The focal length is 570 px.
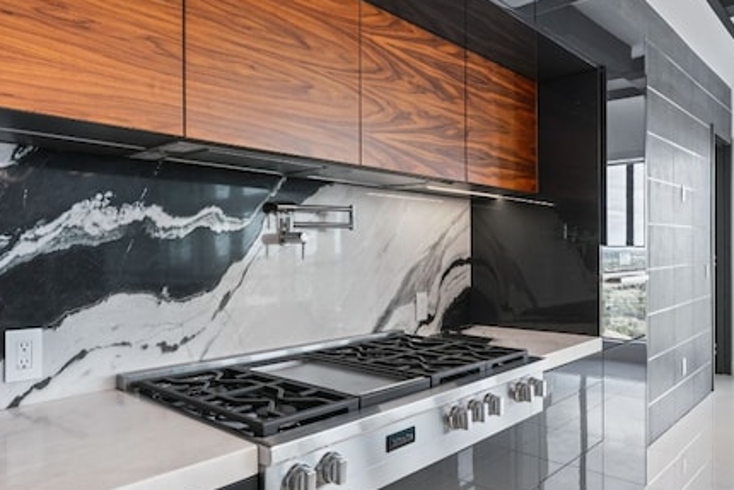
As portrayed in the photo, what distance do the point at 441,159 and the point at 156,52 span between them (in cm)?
114

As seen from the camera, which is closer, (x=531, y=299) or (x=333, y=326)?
(x=333, y=326)

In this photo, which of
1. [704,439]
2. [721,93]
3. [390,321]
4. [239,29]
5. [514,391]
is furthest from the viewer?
[721,93]

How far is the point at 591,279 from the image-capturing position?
8.43ft

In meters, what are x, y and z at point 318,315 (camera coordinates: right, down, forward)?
(-0.19, 0.27, 2.17)

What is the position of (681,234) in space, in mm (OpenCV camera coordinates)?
(2306, -74, 4230)

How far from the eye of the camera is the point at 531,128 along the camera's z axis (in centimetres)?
273

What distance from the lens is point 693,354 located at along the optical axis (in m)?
4.52

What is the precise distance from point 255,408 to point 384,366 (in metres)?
0.61

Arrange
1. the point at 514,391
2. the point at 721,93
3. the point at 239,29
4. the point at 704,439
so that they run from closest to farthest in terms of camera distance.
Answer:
the point at 239,29, the point at 514,391, the point at 704,439, the point at 721,93

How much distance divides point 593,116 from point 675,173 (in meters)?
1.83

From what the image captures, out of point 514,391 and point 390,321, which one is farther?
point 390,321

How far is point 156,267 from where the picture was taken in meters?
1.68

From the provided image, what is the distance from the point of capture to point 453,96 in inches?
87.7

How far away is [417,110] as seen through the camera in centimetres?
204

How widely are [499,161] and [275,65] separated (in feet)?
4.04

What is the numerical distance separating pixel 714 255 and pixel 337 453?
556 centimetres

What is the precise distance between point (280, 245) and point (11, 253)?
0.85m

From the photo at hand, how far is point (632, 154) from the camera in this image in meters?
2.87

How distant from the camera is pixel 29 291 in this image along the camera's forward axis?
4.70ft

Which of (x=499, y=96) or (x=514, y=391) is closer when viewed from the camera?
(x=514, y=391)

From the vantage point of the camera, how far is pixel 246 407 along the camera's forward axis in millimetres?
1349

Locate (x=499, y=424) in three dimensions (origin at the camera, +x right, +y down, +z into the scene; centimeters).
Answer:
(42, 57, 182)
